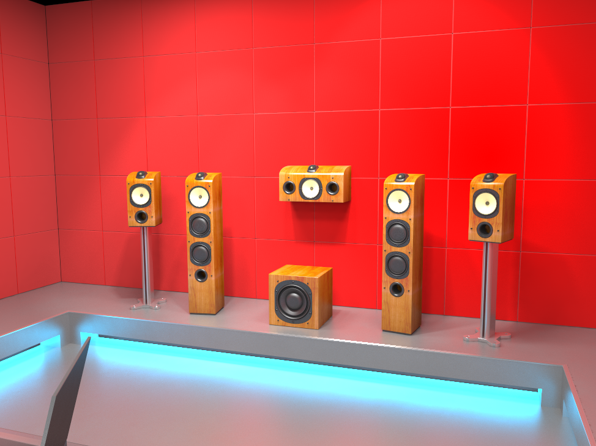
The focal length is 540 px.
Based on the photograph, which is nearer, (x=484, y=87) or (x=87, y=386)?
(x=87, y=386)

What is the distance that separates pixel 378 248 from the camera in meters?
4.08

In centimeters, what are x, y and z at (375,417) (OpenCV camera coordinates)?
(42, 106, 293)

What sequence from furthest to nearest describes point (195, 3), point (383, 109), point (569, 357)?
point (195, 3)
point (383, 109)
point (569, 357)

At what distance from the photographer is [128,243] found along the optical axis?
4.82 metres

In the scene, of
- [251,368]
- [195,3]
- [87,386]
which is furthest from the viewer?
[195,3]

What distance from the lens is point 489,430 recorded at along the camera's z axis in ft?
9.15

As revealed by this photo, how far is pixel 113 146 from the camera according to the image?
187 inches

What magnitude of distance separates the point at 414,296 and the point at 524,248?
0.88 metres

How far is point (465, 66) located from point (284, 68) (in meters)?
1.34

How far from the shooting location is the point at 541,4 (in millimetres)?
3531

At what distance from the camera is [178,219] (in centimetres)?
462

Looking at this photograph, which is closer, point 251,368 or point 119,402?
point 119,402

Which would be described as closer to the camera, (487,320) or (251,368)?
(487,320)

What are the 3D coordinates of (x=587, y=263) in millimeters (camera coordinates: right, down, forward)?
(1936, 268, 3610)

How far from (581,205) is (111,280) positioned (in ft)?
12.7

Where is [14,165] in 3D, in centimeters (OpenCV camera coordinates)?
(-238, -48, 458)

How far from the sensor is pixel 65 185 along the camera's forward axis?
498 centimetres

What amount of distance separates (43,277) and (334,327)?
2835 millimetres

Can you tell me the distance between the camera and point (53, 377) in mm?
3508

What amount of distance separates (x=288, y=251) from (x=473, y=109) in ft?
5.71

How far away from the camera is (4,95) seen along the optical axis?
4465 millimetres

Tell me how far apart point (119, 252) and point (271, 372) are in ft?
6.78
